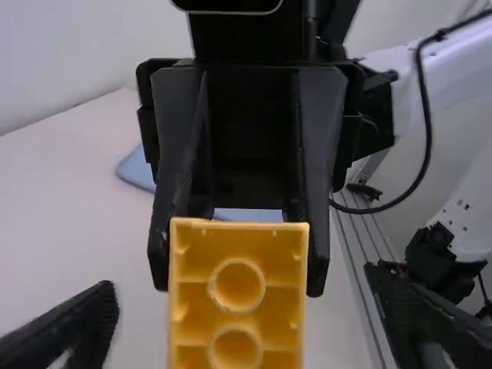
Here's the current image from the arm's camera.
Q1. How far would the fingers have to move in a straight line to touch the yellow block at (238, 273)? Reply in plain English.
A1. The distance from the fingertips to the yellow block at (238, 273) is 1.4 in.

